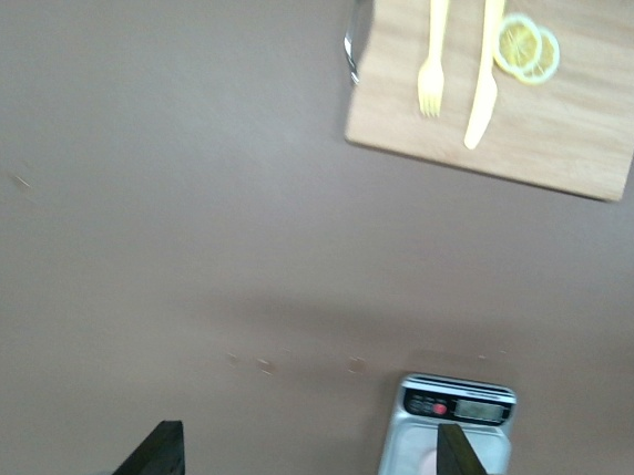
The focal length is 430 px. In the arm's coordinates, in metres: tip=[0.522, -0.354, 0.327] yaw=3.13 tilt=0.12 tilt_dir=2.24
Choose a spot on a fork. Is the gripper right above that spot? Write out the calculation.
Fork: at (430, 80)
Spot straight below the gripper: (307, 271)
Gap right in the picture ≈ 0.138 m
Gap up in the picture ≈ 0.206 m
Picture right, in the arm's axes = (cos(yaw), sin(yaw)) = (cos(3.13), sin(3.13)) = (-1.000, 0.012)
Picture up, in the arm's axes = (-sin(yaw), cos(yaw)) = (-0.012, -1.000)
Move = gap right × picture right + gap up × picture up = 0.138 × (-1.000, 0.012) + 0.206 × (-0.012, -1.000) = (-0.140, -0.204) m
Target = tip + move = (0.522, -0.354) + (-0.140, -0.204) = (0.382, -0.558) m
Distance to move = √((-0.140)² + (-0.204)²) = 0.247 m
Lined up (within 0.02 m)? 0.247 ≥ 0.02, so no
